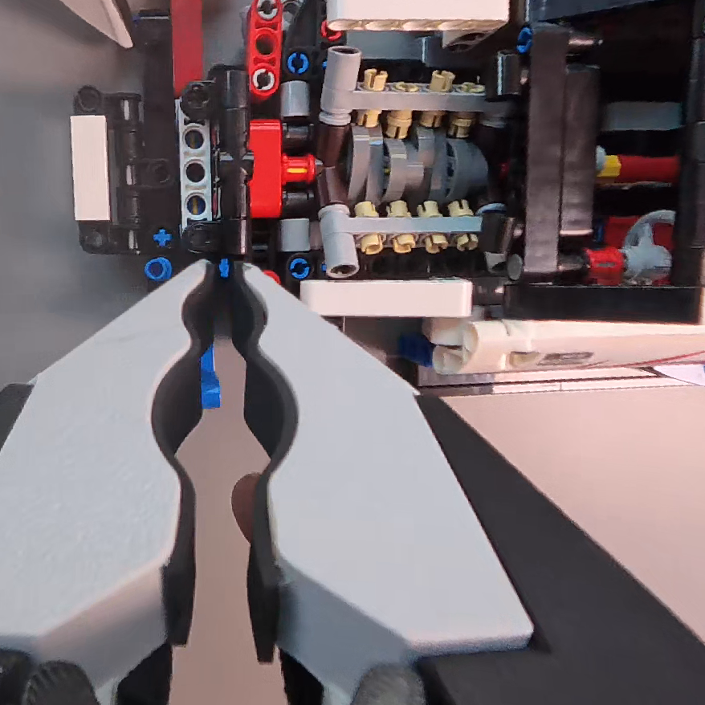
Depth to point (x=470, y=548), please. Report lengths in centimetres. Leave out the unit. 7.7
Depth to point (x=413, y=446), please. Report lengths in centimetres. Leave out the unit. 8.9
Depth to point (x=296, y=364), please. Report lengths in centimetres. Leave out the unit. 10.2
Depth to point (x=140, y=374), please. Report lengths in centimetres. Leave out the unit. 9.4
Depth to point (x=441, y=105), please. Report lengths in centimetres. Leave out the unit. 15.3
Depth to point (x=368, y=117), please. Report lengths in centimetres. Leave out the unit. 15.3
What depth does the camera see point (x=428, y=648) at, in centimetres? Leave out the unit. 6.7
